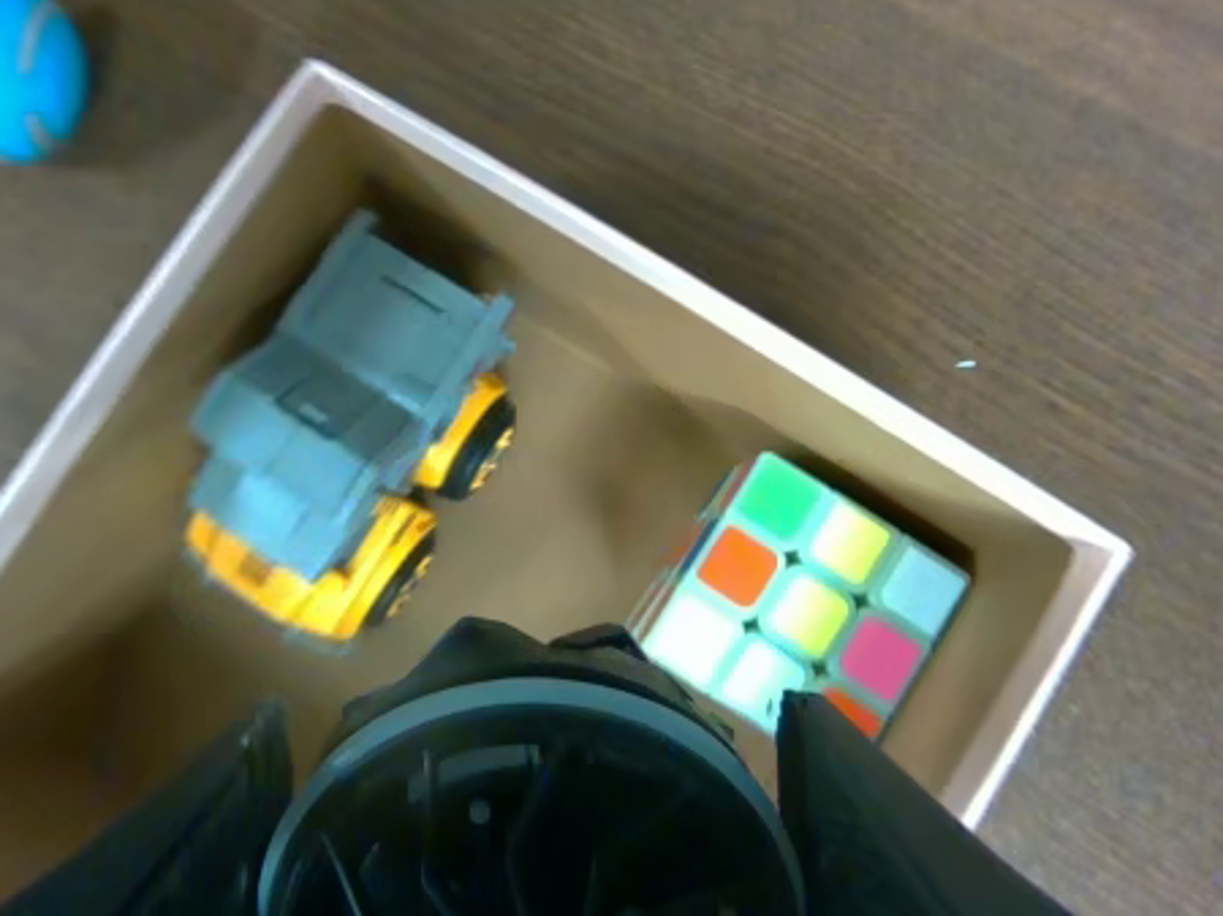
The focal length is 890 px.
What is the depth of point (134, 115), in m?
0.30
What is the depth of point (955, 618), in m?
0.20
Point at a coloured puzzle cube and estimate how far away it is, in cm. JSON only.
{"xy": [808, 599], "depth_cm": 20.4}
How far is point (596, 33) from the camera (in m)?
0.29
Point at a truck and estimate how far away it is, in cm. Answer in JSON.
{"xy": [357, 417], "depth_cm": 20.4}
